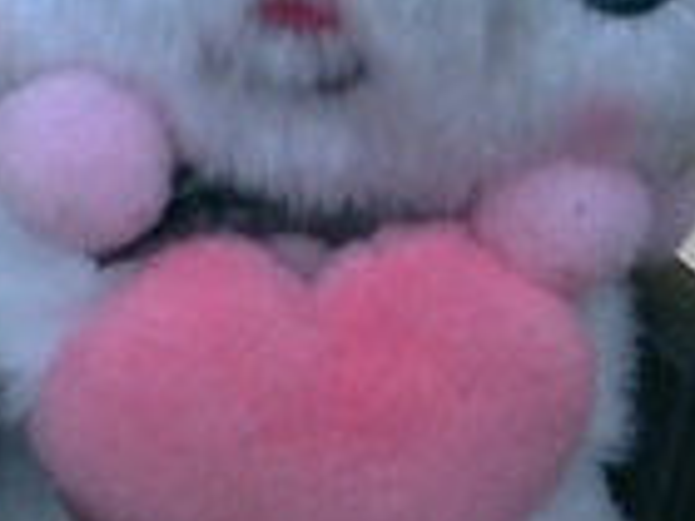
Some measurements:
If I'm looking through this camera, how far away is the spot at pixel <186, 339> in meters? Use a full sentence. Along the camera's viewing axis, the spot at pixel <186, 339> is 0.070 meters out.
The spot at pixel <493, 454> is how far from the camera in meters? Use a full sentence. From the viewpoint of this photo, the spot at pixel <493, 454> is 0.074 meters away.
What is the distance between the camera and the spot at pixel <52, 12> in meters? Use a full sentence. The z-distance from the camera to the spot at pixel <52, 12> is 0.063 meters.
